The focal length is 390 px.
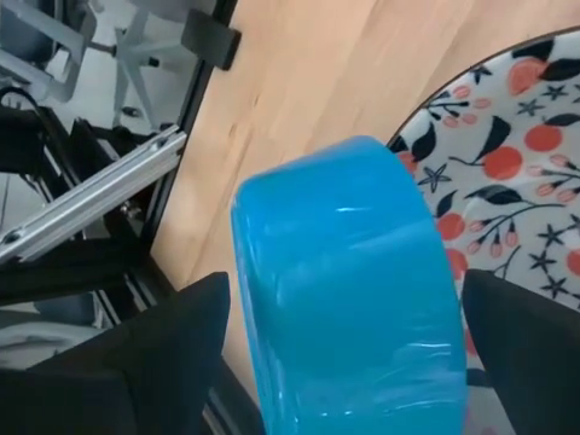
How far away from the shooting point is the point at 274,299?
0.10 meters

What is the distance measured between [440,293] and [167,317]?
6.4cm

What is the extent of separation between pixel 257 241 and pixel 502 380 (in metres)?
0.07

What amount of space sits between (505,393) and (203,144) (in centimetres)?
24.8

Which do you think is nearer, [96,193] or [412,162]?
[412,162]

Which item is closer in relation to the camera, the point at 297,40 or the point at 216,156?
the point at 297,40

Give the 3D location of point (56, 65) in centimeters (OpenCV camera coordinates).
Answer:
(-86.9, -56.5, 150.0)

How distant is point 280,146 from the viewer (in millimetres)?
233

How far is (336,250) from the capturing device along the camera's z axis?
0.10m

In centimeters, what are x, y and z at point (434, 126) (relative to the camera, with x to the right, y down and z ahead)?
(4.3, -2.7, 11.5)

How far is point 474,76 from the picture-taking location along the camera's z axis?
0.339 feet

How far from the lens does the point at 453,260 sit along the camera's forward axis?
0.462ft

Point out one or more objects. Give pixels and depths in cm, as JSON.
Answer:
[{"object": "floral mini bowl", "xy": [569, 193], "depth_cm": 12.1}, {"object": "bright blue mini bowl", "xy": [346, 284], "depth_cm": 10.0}]

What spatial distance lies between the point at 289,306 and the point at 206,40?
225 mm

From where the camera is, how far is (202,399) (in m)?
0.09

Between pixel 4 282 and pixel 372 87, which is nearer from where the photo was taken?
pixel 372 87

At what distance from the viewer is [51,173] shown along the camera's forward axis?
44.6 centimetres

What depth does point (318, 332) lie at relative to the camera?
0.10 metres
